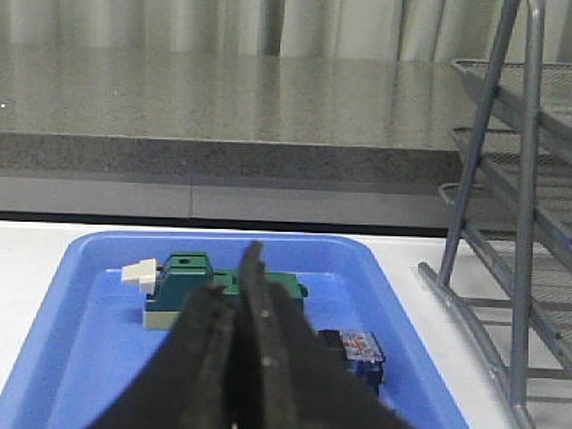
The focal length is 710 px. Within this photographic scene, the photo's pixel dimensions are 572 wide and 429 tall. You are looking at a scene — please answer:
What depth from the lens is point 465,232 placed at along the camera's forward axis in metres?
0.593

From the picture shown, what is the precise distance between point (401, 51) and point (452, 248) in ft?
2.597

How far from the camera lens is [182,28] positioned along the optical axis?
4.081 feet

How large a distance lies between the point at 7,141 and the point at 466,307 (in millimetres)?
454

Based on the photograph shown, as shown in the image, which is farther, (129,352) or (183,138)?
(183,138)

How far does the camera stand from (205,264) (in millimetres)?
541

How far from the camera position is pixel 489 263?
0.535 metres

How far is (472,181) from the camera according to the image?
1.844ft

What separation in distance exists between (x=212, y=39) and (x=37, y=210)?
2.212ft

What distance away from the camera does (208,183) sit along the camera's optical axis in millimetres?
724

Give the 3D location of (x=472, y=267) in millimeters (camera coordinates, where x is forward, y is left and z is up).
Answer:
(666, -168, -47)

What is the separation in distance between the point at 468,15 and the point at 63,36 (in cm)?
73.8

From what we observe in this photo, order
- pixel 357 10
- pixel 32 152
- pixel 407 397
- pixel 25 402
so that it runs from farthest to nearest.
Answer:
pixel 357 10, pixel 32 152, pixel 407 397, pixel 25 402

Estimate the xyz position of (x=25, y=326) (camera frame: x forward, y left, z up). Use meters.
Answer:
(0.532, 0.196, -0.085)

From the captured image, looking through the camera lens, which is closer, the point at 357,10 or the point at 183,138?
the point at 183,138

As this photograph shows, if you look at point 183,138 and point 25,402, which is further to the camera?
point 183,138

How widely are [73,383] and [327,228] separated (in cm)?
35.5

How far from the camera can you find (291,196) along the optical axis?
0.736 meters

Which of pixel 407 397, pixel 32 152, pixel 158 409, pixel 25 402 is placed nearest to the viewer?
pixel 158 409

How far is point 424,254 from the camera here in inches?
27.95

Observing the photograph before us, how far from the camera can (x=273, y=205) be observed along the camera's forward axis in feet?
2.426

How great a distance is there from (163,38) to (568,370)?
102.7 cm

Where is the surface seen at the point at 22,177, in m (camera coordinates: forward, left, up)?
(0.707, 0.267, 0.037)
